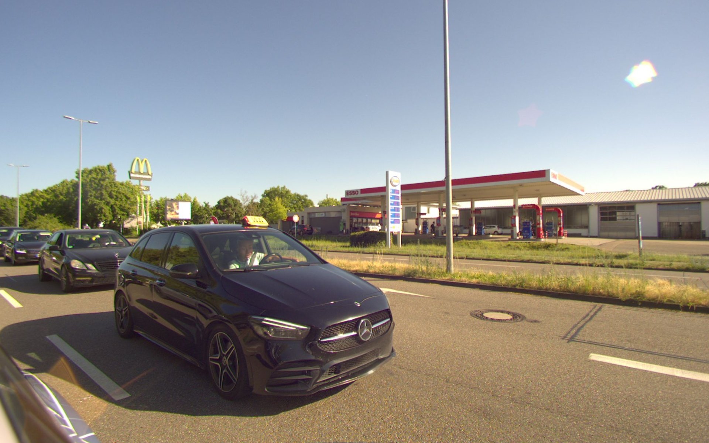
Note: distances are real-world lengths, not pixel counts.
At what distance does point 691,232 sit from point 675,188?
1035 centimetres

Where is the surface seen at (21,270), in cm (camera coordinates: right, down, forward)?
(-1231, 184, 1385)

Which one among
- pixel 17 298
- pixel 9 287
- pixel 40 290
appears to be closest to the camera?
pixel 17 298

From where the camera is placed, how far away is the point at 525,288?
8.04 m

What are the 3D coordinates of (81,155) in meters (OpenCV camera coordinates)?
(-21.93, -5.18, 30.19)

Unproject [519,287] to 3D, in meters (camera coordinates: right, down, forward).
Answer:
(3.74, 1.43, 8.08)

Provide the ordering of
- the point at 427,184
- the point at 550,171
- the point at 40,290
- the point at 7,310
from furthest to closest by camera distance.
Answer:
the point at 427,184, the point at 550,171, the point at 40,290, the point at 7,310

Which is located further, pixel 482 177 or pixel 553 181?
pixel 482 177

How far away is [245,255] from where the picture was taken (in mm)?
5164

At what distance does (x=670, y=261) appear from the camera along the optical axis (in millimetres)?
16672

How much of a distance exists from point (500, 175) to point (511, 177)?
38.5 inches

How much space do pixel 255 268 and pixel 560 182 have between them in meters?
34.9

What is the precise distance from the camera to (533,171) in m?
31.6

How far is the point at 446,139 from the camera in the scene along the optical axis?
9871mm

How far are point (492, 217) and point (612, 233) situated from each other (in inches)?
608

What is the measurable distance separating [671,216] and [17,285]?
57.8m

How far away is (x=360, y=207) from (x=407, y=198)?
11704 mm

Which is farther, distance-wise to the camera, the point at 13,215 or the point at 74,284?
the point at 13,215

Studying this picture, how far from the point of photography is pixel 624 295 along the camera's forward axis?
692 cm

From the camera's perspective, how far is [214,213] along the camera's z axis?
231 feet

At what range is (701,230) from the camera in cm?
4511

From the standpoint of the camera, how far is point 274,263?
523 cm

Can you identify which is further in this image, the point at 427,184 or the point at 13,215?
the point at 13,215
